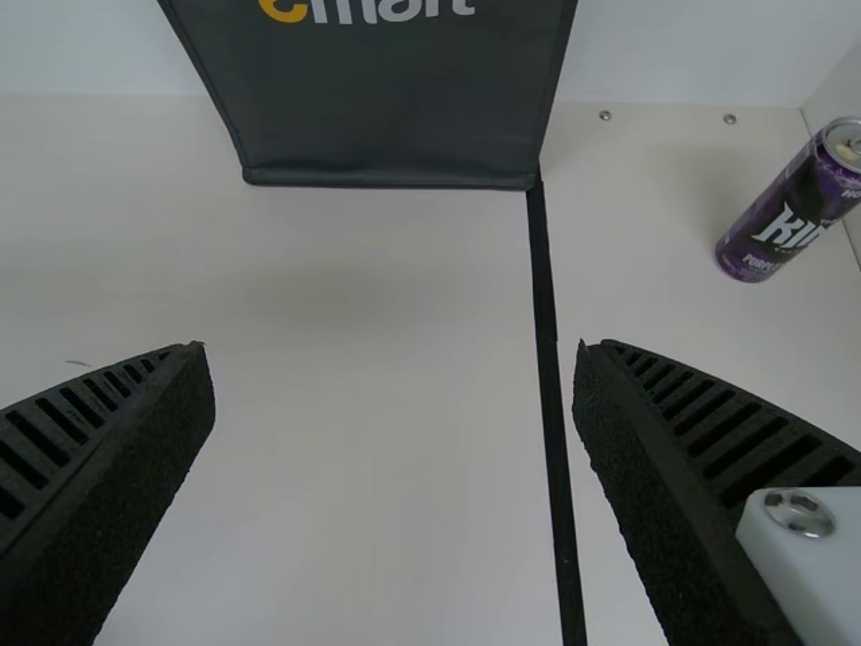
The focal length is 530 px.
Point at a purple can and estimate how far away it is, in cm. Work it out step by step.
Position in the image: (791, 211)
Edges: (775, 177), (827, 229)
Size in pixels = √((827 − 775)² + (229 − 177)²) = 74 px
Actual size ≈ 5.6 cm
Depth = focal length × actual size ÷ size in pixels = 530 × 5.6 ÷ 74 = 40.1 cm
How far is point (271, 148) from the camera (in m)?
0.500
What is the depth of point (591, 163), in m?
0.558
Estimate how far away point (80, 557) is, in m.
0.069
